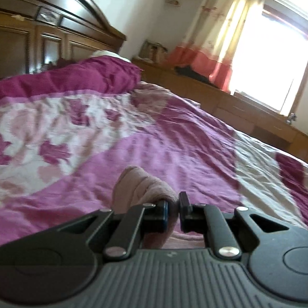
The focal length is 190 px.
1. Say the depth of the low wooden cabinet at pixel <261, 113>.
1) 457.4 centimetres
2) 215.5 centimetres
2)
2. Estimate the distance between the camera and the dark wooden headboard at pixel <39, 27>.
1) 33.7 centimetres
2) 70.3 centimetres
2)
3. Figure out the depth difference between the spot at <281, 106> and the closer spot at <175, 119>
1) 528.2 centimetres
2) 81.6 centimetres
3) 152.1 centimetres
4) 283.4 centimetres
3)
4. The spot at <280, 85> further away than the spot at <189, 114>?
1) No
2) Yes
2)
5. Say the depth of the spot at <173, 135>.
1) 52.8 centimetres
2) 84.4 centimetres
2)
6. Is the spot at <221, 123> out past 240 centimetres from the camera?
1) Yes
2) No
2)
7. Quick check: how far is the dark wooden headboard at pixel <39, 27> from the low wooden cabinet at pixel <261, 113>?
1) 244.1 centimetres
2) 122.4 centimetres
1)
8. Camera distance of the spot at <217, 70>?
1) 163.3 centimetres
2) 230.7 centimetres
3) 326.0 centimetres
2)
